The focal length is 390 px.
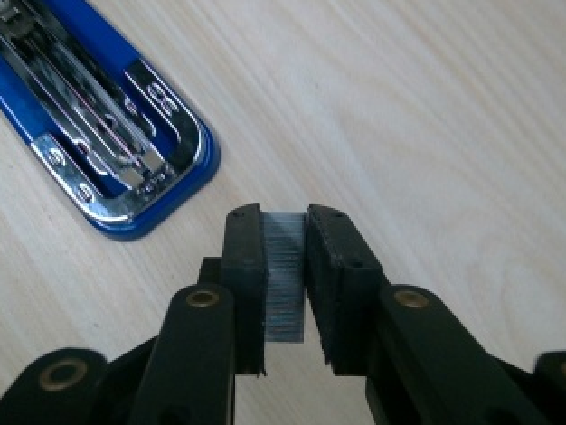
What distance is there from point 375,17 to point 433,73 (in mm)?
35

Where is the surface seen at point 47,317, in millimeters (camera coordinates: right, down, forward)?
(-89, 40, 141)

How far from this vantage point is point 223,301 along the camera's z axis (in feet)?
0.23

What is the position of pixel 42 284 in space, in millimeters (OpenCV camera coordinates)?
(-92, 28, 142)

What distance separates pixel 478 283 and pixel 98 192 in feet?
0.48

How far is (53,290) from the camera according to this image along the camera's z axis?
0.468ft

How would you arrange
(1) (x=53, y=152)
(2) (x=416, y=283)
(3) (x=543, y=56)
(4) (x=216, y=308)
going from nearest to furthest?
1. (4) (x=216, y=308)
2. (1) (x=53, y=152)
3. (2) (x=416, y=283)
4. (3) (x=543, y=56)

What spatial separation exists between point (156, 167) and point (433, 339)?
0.358 ft

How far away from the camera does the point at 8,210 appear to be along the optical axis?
145 millimetres

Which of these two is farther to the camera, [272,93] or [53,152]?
[272,93]

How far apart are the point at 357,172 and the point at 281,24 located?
0.07 metres

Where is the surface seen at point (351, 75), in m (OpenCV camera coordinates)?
(0.029, -0.058, 0.168)

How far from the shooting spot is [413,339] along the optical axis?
0.207ft

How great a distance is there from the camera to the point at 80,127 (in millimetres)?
139

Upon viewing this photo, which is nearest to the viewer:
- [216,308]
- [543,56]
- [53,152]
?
[216,308]

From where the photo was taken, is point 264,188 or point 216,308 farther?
point 264,188

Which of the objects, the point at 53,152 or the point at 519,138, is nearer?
the point at 53,152

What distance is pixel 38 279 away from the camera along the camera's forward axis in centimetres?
14.3

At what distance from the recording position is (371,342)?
0.08 metres

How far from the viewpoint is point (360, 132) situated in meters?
0.16

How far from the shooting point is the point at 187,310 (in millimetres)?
67

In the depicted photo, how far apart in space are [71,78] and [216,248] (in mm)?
85
